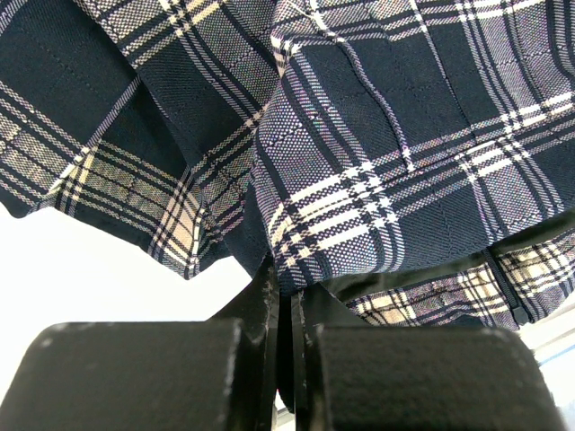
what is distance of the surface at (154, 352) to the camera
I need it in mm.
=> The z-distance from the camera to the surface at (154, 352) is 33 mm.
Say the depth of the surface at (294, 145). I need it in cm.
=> From the lens, the surface at (294, 145) is about 16.9 cm away.
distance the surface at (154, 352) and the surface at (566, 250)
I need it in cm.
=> The estimated distance from the surface at (566, 250) to the surface at (154, 352) is 35.8 cm.
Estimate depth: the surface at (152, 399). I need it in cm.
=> The z-distance from the camera to the surface at (152, 399) is 3.0 cm.
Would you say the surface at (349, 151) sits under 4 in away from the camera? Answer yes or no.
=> no
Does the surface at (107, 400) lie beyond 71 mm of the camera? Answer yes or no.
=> no
